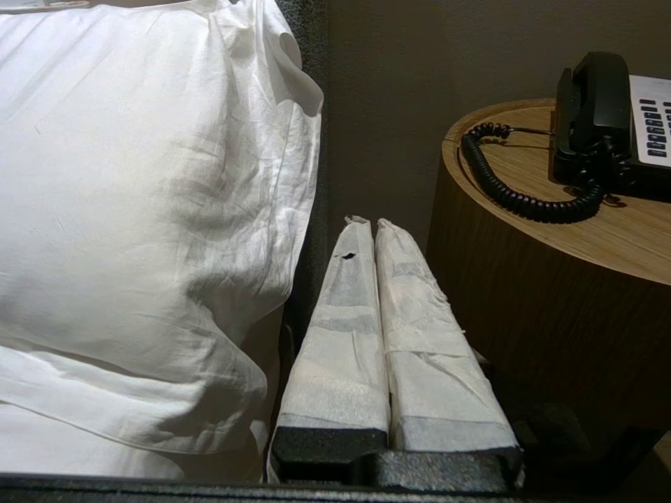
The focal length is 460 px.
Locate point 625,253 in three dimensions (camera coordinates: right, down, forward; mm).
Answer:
(231, 1, 361)

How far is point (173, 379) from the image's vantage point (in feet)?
0.904

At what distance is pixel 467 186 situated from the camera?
43.2 cm

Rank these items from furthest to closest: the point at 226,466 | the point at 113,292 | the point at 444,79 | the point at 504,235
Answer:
the point at 444,79
the point at 504,235
the point at 226,466
the point at 113,292

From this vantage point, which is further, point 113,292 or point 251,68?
point 251,68

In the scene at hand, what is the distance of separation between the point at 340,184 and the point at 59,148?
1.862ft

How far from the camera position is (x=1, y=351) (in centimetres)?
26.9

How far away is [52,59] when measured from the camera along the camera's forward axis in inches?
15.12

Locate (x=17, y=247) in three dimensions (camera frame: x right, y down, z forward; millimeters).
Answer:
(-196, -2, 275)

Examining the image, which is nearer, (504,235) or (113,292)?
(113,292)

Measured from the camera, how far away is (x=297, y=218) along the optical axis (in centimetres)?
43.4

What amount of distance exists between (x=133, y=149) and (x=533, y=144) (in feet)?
1.384

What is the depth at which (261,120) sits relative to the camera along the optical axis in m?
0.444

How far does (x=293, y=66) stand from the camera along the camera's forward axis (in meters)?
0.432

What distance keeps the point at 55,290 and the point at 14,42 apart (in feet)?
0.909

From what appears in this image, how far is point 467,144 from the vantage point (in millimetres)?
489

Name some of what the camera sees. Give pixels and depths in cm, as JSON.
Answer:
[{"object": "handset", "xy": [594, 105], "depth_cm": 42.9}]

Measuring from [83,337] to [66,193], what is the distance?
0.316 ft
